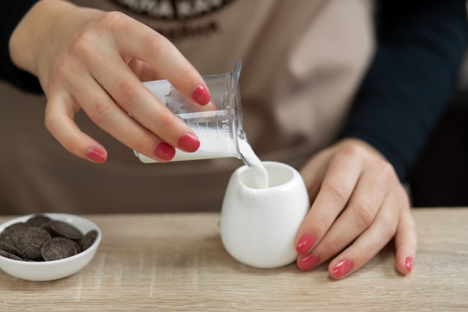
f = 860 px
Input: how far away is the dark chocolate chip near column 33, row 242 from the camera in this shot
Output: 60.8 centimetres
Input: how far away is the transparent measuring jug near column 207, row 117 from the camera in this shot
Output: 59.3 centimetres
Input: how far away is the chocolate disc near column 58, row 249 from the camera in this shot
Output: 60.7 centimetres
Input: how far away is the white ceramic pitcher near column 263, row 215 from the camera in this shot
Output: 61.0 centimetres
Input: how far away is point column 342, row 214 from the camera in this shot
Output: 64.6 centimetres
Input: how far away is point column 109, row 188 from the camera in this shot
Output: 86.6 centimetres
